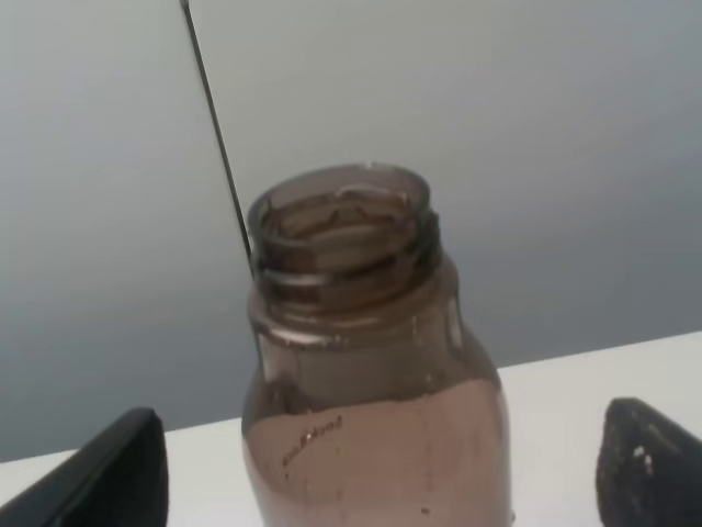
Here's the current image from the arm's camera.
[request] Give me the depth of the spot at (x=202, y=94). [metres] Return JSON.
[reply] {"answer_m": 0.456}
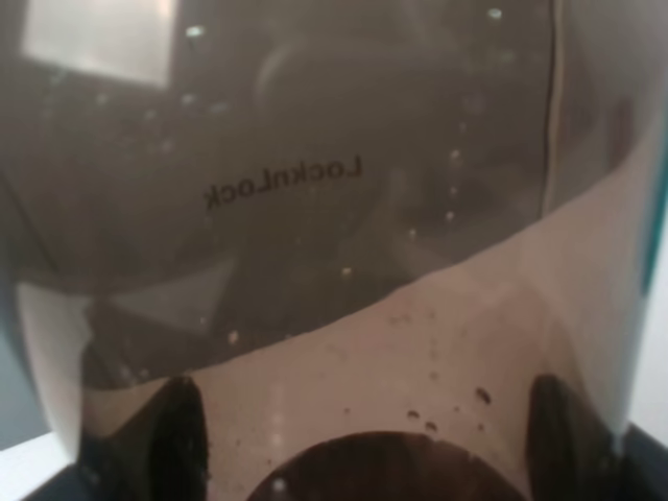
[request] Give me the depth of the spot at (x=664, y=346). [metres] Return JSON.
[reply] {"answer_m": 0.230}
